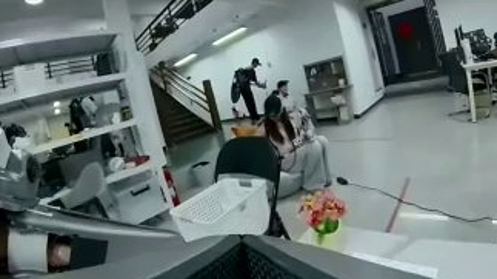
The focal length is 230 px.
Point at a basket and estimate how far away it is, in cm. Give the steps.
Location: (203, 211)
Endpoints: (171, 213), (267, 203)
Span in the image = √((267 − 171)² + (213 − 203)²) = 97 px
Real span ≈ 39.3 cm
Depth = focal length × real span ÷ span in the image = 230 × 39.3 ÷ 97 = 93.2 cm
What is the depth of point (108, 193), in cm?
139.7
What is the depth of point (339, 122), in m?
4.297
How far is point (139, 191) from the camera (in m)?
1.870
